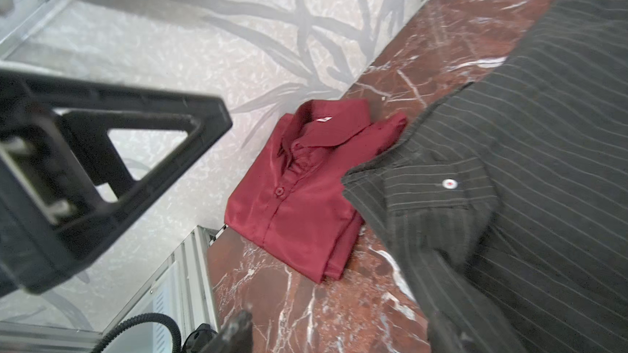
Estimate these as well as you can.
Input: How far across, left or right, is the grey pinstriped shirt @ column 546, row 257 from the jaws?
a: right 6.9 inches b: left 6.9 inches
Output: a
Input: How far apart sideways are the gripper tips and the dark red shirt @ column 289, row 209, and in what direction?
a: left 2.6 inches b: right 2.6 inches
Output: a
Input: Along the line the hand is pointing, how far ahead of the fingertips does the grey pinstriped shirt @ column 546, row 257 lie?
a: 16.4 inches b: 3.6 inches c: 7.7 inches
Output: b
